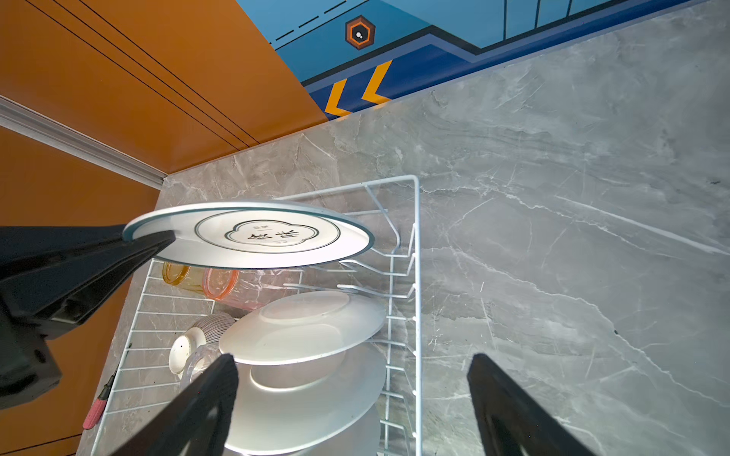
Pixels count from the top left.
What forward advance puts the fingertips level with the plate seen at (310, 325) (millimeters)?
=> 109
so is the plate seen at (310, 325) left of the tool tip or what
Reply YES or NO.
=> YES
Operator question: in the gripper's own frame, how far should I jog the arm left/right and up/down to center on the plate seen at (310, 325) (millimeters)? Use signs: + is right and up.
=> -40, -99
